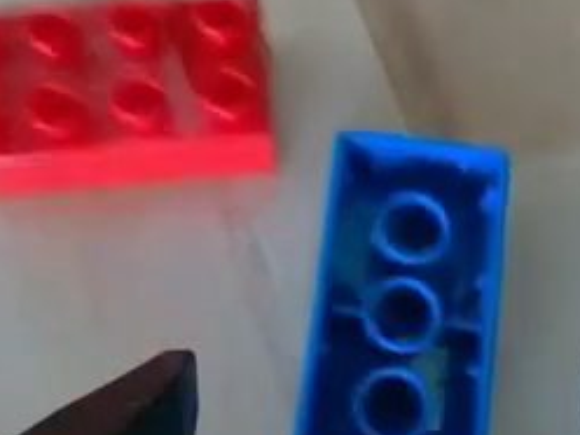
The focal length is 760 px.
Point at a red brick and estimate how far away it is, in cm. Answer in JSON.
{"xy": [104, 90], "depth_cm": 14.4}
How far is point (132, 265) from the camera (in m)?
0.158
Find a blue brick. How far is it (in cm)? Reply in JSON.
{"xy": [401, 319], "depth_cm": 13.7}
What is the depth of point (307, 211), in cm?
16.2
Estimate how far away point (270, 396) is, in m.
0.152
